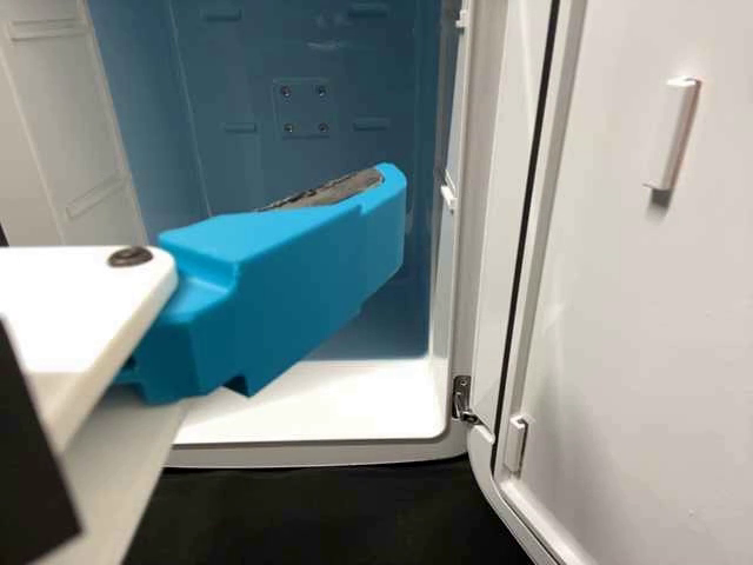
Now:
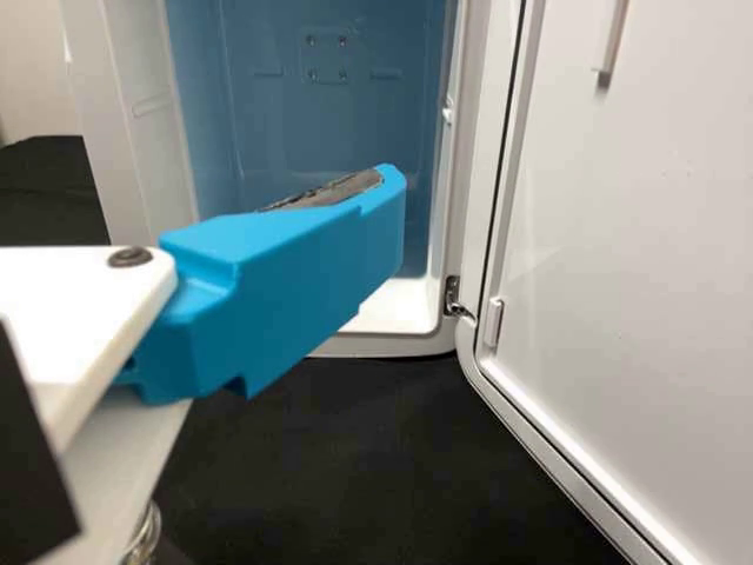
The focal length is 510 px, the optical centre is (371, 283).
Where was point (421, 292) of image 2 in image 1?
[423, 377]
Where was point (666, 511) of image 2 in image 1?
out of view
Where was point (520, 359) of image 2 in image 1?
[551, 493]
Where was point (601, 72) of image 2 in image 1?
[658, 189]
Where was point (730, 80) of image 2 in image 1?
out of view
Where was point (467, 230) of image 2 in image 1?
[478, 330]
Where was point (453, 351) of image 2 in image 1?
[466, 457]
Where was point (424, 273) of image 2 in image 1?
[424, 353]
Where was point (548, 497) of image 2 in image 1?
out of view
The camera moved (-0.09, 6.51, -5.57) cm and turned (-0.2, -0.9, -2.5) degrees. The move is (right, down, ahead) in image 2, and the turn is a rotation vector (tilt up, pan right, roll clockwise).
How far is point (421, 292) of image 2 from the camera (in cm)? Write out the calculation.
Same point in image 1: (423, 377)
Lens distortion: small
Corrected for the turn = (423, 377) rotated by (0.2, 0.9, 2.5) degrees = (427, 378)
Disparity in y = 378 - 292 = 86 px
Pixels from centre = 378 - 283 = 95 px
Depth = (focal length × move down - pixels from centre × move ahead) / disparity = (510 × 6.51 - 95 × (-5.57)) / 86 = (3320.1 - (-529.15)) / 86 = 3849.25 / 86 = 44.8 cm
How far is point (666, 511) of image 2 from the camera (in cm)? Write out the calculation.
Same point in image 1: out of view, so can't triangulate
Depth by eye ≈ 24.1 cm
